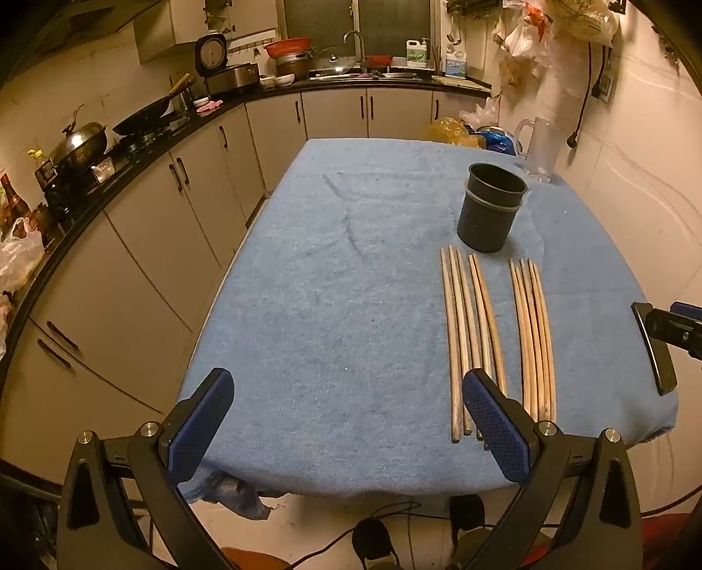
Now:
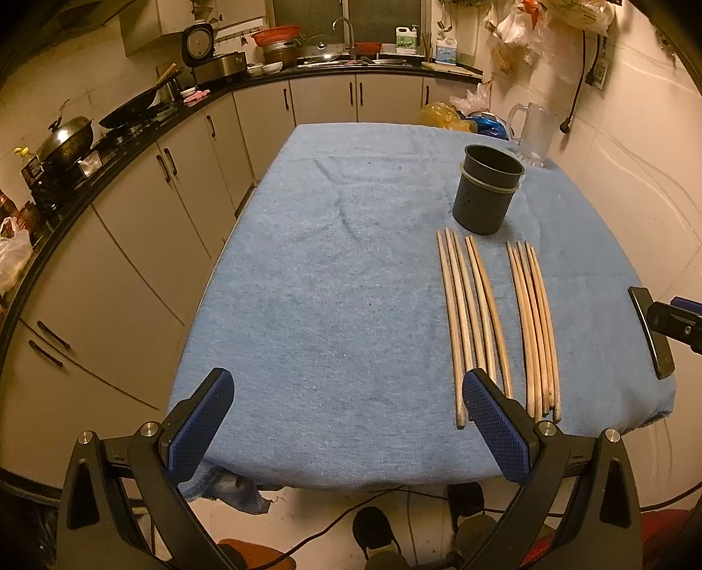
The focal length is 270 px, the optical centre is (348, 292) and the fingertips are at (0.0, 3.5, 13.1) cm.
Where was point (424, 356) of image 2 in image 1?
[424, 371]
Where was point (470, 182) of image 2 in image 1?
[474, 201]
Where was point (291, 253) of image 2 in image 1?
[299, 269]
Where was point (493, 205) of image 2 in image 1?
[496, 224]
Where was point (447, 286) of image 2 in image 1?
[449, 304]
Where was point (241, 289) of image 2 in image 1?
[248, 302]
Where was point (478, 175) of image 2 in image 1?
[481, 194]
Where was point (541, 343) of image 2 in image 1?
[539, 360]
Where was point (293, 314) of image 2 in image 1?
[298, 328]
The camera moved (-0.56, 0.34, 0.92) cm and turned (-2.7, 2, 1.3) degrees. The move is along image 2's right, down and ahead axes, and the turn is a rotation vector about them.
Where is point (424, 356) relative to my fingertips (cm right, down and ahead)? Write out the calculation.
Match in image 1: (424, 371)
Lens distortion: small
Corrected for the turn = (424, 371) rotated by (2.7, -2, -1.3) degrees = (415, 355)
Disparity in x = 415 - 424 = -9 px, too small to triangulate
Depth by eye ≈ 22.5 cm
Right of the camera ≈ 6.6 cm
Down from the camera ≈ 5.6 cm
From the fingertips = (right, down, depth) - fingertips = (6.6, 5.6, 22.5) - (0.0, 3.5, 13.1) = (6.6, 2.1, 9.4) cm
Between the fingers? no
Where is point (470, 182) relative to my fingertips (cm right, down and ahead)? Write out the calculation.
Match in image 1: (474, 201)
Lens distortion: too large to triangulate
Depth by eye ≈ 27.7 cm
Right of the camera ≈ 14.4 cm
Down from the camera ≈ -13.0 cm
From the fingertips = (right, down, depth) - fingertips = (14.4, -13.0, 27.7) - (0.0, 3.5, 13.1) = (14.4, -16.5, 14.6) cm
Between the fingers? no
